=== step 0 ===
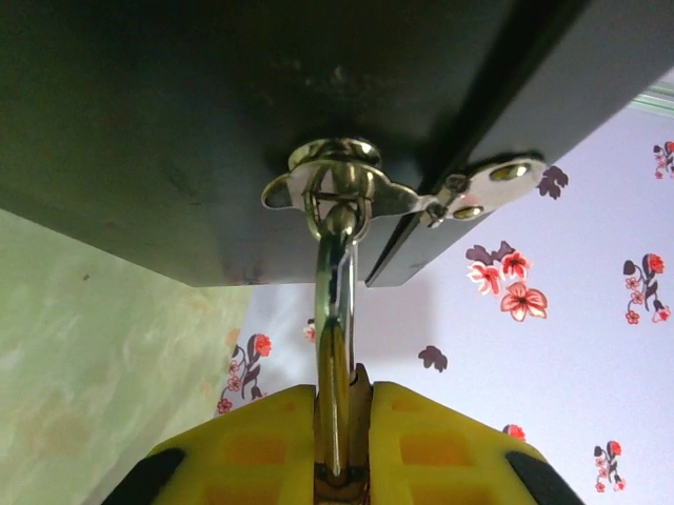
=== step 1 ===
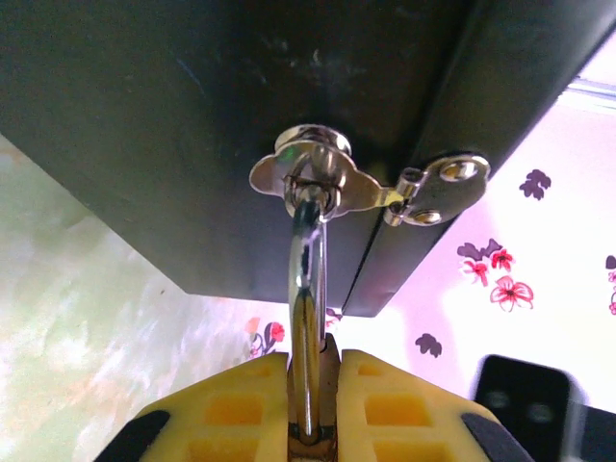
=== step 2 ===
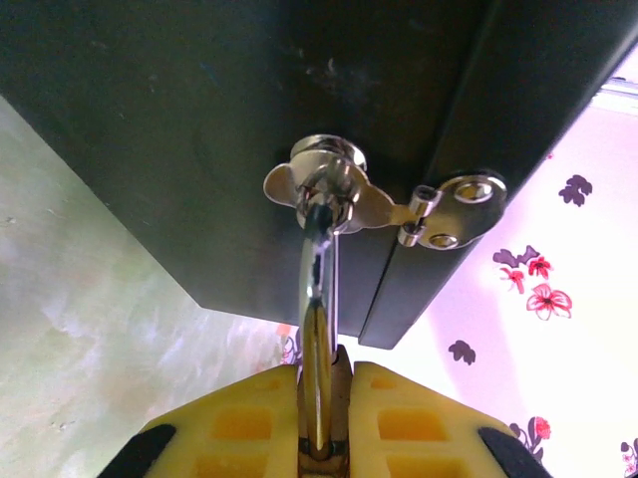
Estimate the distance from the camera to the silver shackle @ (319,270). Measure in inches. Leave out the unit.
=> 2.4
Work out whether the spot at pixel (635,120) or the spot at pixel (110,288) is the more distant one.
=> spot at pixel (635,120)
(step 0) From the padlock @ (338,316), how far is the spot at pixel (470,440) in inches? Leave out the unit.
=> 1.2
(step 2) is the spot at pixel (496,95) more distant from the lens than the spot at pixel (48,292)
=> No
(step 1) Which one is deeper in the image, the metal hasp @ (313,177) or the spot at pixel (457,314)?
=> spot at pixel (457,314)
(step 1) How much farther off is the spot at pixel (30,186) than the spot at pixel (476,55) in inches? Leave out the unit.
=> 2.5
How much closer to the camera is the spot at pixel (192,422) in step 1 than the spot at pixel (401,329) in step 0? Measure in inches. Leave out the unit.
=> 21.0
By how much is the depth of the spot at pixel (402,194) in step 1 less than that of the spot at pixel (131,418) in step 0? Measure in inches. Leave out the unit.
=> 7.6
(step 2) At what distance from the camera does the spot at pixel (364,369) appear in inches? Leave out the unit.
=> 3.4
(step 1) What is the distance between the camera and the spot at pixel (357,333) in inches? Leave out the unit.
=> 23.8
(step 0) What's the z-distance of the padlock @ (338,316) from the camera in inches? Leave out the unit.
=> 2.6
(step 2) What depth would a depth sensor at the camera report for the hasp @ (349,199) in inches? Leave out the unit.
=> 2.5
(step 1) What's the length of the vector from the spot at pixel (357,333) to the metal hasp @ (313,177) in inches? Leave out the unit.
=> 22.7
